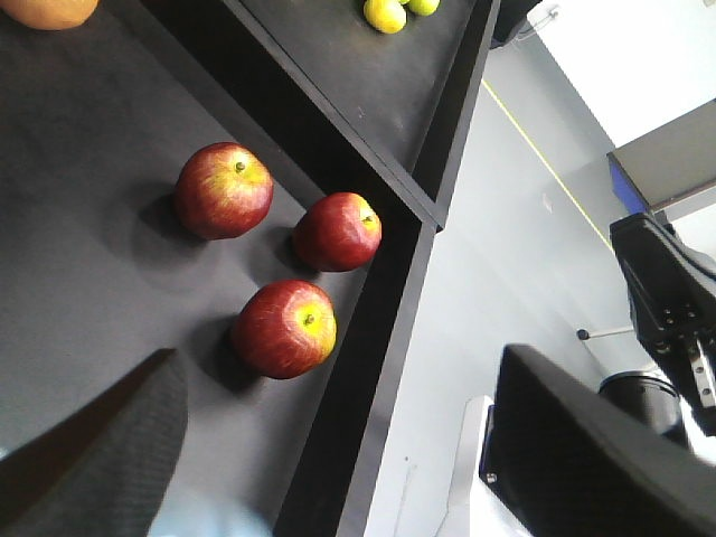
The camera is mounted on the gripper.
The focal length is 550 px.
Question: Tell me the distance between the camera and the spot at pixel (455, 285). [centimetres] Answer in JSON.
Answer: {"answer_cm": 227}

Question: Straight-line distance, the apples near (285, 329) to the worktop near (91, 223) (centimetres)? Answer in JSON.
Answer: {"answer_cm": 17}

Question: From where this photo was taken, how far away is the worktop near (91, 223) (centimetres)? Answer in JSON.
Answer: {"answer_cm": 42}

Question: From where this photo was taken, how far away is the spot at pixel (144, 465) (centimetres)? Answer in JSON.
Answer: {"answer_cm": 10}

Question: Work out which of the spot at pixel (172, 452) and the apples near (285, 329) is closer to the camera. Answer in JSON.
Answer: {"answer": "spot at pixel (172, 452)"}

Question: What depth does the camera see the spot at pixel (573, 415) at (centimetres)? Answer in JSON.
Answer: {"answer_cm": 9}

